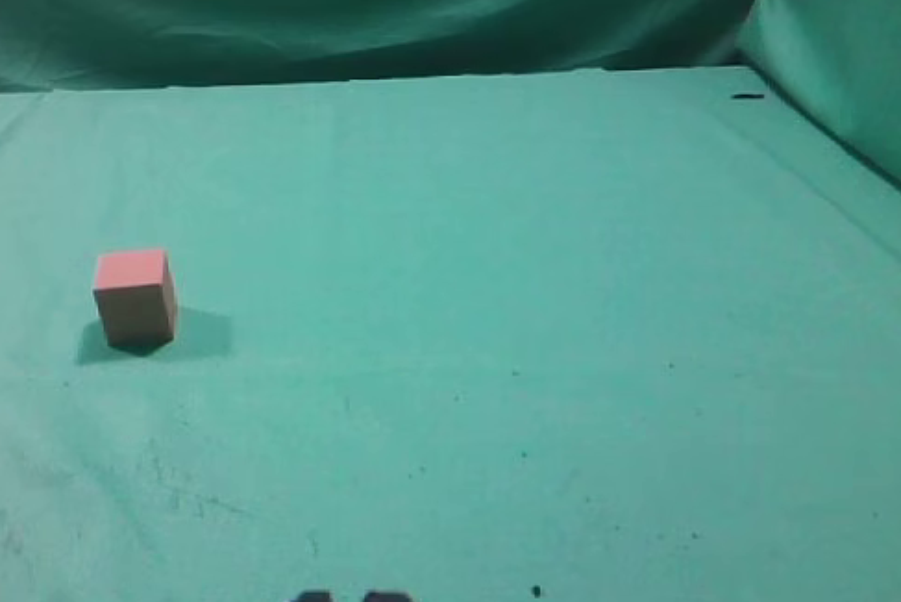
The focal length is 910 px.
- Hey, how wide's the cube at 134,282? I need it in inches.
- 1.3in.
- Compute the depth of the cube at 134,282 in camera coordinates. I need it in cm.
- 39.4cm.
